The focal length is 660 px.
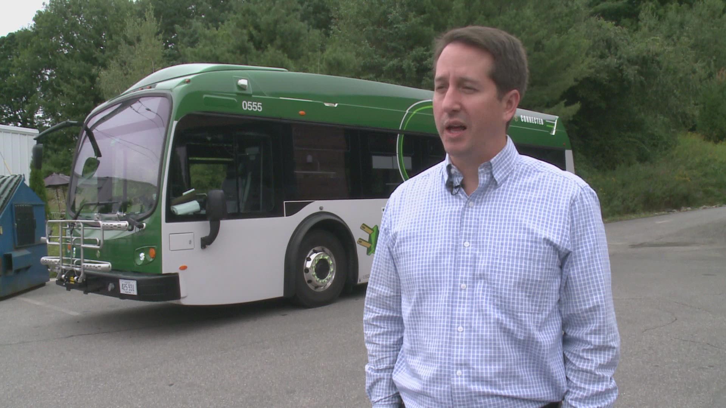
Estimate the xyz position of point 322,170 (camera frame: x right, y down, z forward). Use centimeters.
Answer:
(-54, -45, 884)

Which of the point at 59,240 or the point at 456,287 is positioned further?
the point at 59,240

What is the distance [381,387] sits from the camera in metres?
2.14

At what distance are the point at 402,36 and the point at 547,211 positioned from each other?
67.8ft

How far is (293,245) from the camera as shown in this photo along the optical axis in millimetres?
8250

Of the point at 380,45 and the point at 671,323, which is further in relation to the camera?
the point at 380,45

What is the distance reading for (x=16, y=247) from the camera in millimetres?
10203

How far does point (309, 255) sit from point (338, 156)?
146 cm

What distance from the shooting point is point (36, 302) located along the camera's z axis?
31.7 ft

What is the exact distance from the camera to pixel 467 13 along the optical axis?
2081 centimetres

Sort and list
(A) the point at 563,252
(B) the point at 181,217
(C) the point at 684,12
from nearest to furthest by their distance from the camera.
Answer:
(A) the point at 563,252 → (B) the point at 181,217 → (C) the point at 684,12

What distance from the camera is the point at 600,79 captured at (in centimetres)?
2692

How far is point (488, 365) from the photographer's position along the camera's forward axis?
187 cm

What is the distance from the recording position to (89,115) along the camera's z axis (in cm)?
838

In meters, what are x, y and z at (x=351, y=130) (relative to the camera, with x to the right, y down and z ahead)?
(-0.17, -1.02, 9.21)

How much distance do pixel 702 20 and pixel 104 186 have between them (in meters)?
51.9

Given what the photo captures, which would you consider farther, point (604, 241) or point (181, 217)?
point (181, 217)

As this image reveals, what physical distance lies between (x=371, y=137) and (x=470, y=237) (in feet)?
25.0

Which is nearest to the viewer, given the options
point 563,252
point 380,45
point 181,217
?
point 563,252

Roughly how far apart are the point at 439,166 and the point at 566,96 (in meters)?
28.0

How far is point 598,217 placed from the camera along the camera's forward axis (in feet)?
6.21

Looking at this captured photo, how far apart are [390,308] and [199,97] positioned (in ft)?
19.1

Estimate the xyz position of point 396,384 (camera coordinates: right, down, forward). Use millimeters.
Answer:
(107, 572, 2094)
